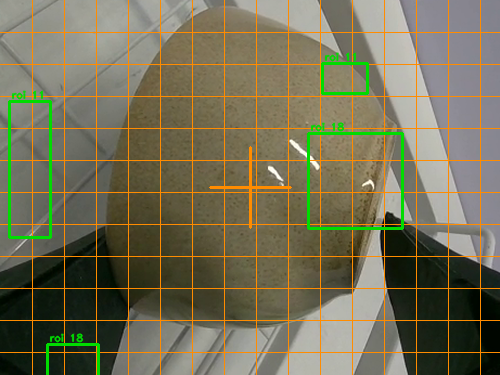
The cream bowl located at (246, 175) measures 7 centimetres across.
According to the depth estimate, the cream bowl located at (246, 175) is 10 centimetres from the camera.
